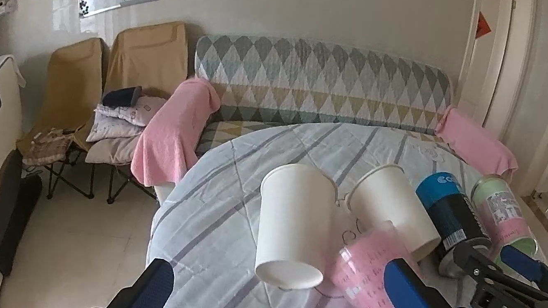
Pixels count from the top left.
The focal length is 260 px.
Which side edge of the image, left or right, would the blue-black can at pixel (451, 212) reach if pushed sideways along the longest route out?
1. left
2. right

1

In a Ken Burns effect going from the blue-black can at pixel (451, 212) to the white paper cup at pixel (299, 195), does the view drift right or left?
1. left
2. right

1

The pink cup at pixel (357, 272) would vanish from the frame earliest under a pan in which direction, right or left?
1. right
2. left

2

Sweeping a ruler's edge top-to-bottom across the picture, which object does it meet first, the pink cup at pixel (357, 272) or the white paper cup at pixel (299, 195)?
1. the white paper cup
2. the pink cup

1

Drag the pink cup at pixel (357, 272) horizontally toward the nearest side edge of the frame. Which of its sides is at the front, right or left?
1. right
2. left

1

